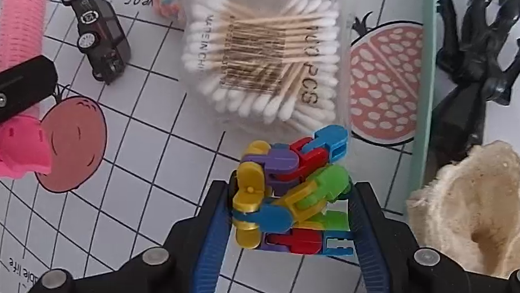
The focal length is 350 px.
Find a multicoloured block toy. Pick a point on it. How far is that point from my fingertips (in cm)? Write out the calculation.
Where the fingertips would meet: at (289, 195), depth: about 12.9 cm
Multicoloured block toy: at (287, 186), depth: about 11.1 cm
Ahead = object depth - fingertip depth = 11.1 - 12.9 = -1.8 cm
Right of the fingertips: about -0.1 cm
Down from the fingertips: about -0.8 cm
Distance = sqrt(ahead^2 + right^2 + down^2) = sqrt((-1.8)^2 + (-0.1)^2 + (-0.8)^2) = 2.0 cm
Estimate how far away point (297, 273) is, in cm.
18.0
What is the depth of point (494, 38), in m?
0.168
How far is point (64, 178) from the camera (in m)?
0.220
